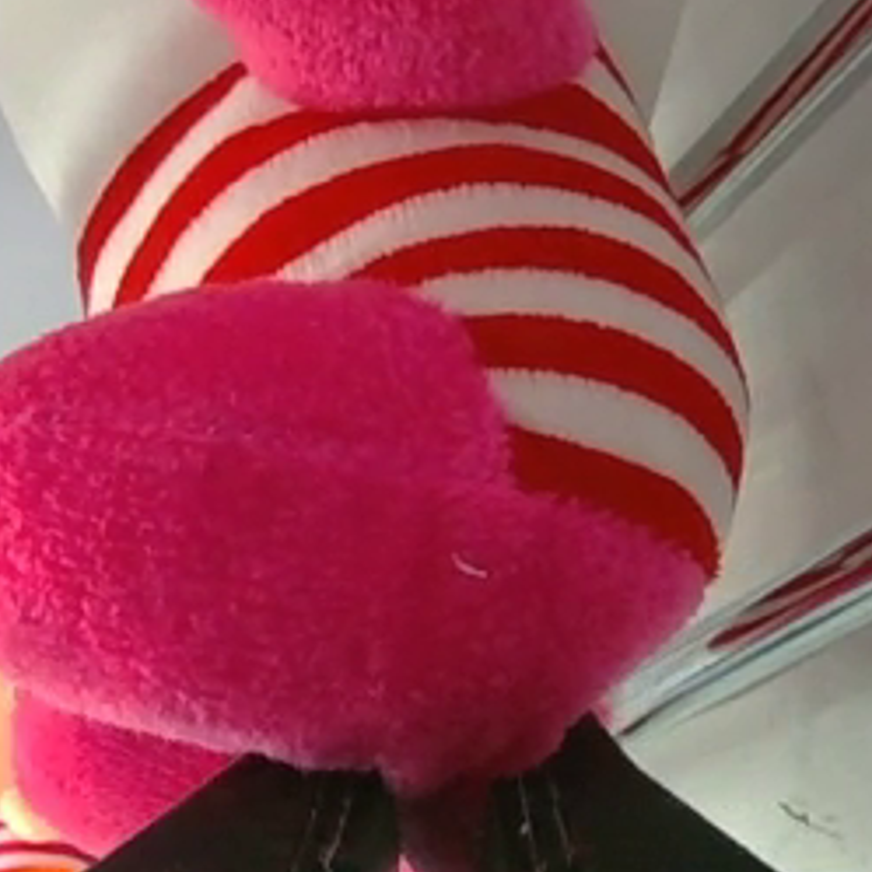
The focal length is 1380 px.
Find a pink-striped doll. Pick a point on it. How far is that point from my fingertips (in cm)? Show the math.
Where the fingertips would meet: at (417, 659), depth ~ 14.9 cm
Pink-striped doll: at (362, 481), depth ~ 10.2 cm
Ahead = object depth - fingertip depth = 10.2 - 14.9 = -4.7 cm
Right of the fingertips ~ -0.3 cm
Down from the fingertips ~ -1.9 cm
Total distance = sqrt(ahead**2 + right**2 + down**2) = sqrt((-4.7)**2 + (-0.3)**2 + (-1.9)**2) = 5.1 cm
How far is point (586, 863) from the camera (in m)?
0.084
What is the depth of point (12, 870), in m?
0.583
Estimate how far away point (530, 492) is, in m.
0.106
